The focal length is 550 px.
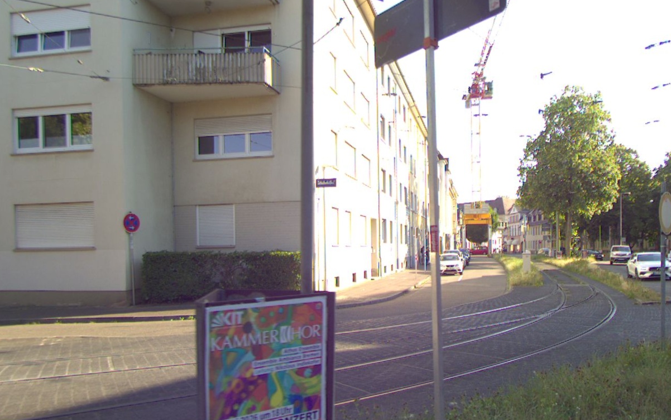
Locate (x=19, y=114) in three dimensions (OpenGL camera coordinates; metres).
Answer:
(-10.26, 2.97, -18.75)

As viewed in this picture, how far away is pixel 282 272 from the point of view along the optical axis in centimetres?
1834

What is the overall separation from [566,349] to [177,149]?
15456 millimetres

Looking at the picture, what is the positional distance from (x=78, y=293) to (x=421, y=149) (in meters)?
42.3

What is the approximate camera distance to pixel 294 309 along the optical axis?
658 inches

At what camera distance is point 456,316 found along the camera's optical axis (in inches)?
531

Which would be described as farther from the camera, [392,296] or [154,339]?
[392,296]

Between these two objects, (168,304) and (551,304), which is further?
(168,304)

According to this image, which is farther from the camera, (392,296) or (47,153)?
(392,296)

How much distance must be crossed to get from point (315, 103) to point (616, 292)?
1986 centimetres

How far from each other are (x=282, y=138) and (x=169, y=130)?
424 cm

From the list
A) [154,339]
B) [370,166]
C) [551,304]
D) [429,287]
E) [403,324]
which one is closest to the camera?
[154,339]

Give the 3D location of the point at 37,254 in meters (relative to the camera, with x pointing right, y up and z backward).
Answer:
(-9.57, -1.40, -18.21)

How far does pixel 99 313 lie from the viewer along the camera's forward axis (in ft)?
52.4

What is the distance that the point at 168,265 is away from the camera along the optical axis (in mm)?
17592

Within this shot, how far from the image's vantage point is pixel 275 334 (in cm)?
1128

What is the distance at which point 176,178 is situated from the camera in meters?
20.2

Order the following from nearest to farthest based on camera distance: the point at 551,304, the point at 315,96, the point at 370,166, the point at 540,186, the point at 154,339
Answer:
the point at 315,96 < the point at 154,339 < the point at 551,304 < the point at 370,166 < the point at 540,186

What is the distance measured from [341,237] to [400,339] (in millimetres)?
12747

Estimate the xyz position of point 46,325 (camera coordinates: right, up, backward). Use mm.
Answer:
(-7387, -2853, -14372)

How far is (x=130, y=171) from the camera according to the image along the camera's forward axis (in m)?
17.9

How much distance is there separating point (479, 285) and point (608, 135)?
41657mm

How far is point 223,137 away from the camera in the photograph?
2446 centimetres
